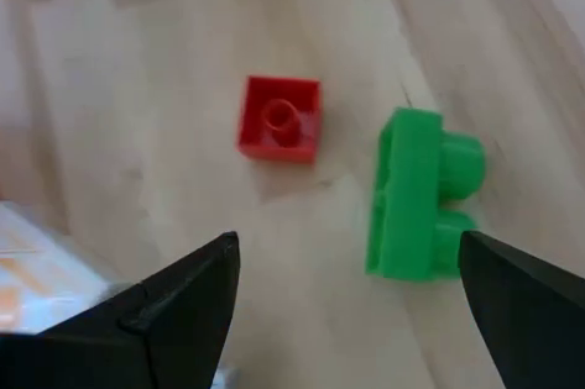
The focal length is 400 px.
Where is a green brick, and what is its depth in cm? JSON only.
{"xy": [418, 210], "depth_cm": 13.9}
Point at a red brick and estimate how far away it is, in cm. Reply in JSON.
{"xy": [281, 119], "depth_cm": 16.6}
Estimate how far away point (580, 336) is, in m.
0.064
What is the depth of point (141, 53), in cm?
19.8
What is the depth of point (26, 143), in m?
0.192
